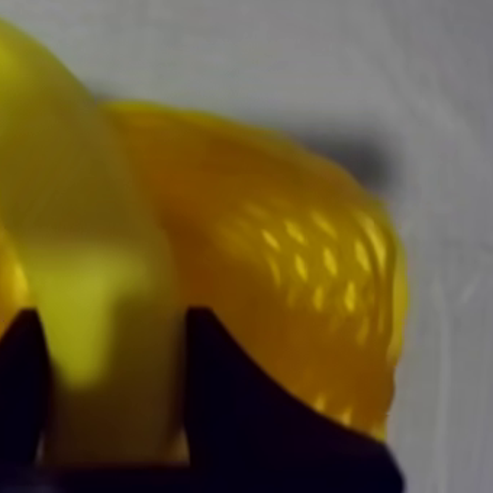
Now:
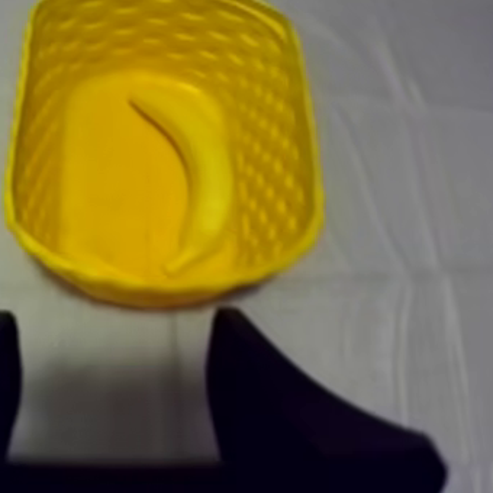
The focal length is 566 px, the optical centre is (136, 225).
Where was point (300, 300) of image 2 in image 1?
out of view
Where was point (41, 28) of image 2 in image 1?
out of view
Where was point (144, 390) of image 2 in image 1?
out of view
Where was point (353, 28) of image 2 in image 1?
out of view
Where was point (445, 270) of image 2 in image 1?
out of view
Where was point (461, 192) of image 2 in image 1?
out of view
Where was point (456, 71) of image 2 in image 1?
out of view
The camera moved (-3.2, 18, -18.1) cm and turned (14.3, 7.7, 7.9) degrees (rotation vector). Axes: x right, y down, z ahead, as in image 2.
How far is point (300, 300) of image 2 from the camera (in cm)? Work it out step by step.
Match in image 1: out of view, so can't triangulate
Depth by eye: about 38.9 cm
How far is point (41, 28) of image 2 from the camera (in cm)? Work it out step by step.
Match in image 1: out of view, so can't triangulate
Depth by eye: about 34.4 cm
